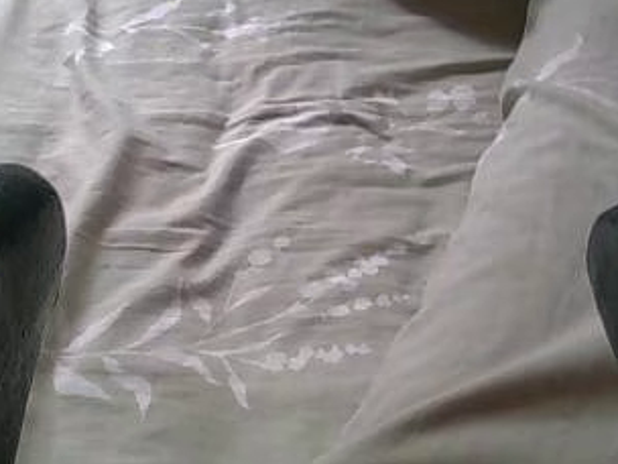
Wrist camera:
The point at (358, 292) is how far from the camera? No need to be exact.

The depth is 56 cm.

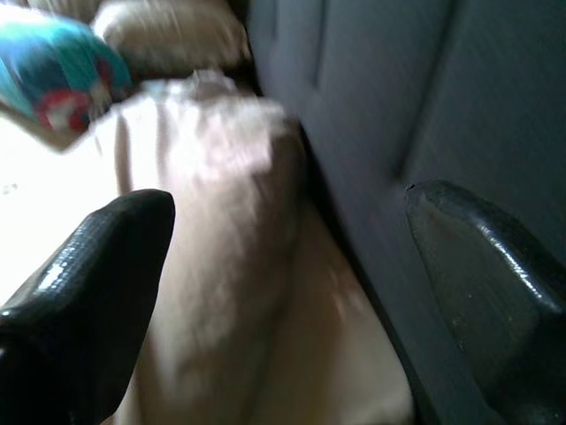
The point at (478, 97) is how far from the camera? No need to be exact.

The depth is 26 cm.

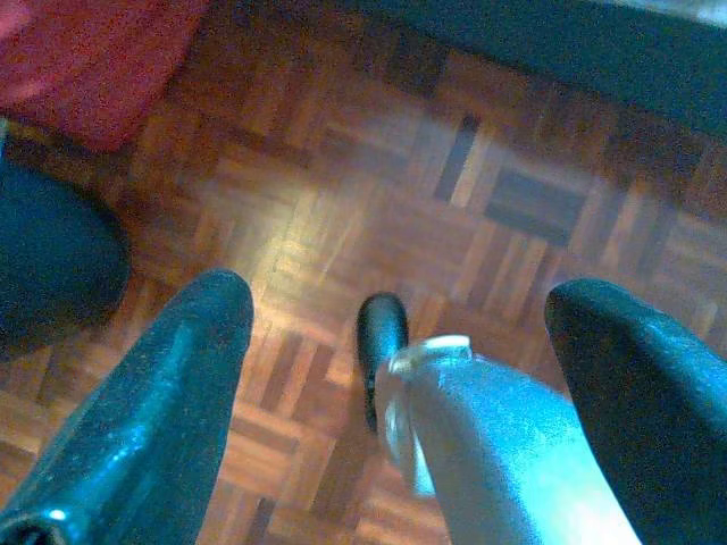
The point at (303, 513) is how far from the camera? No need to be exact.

The depth is 65 cm.

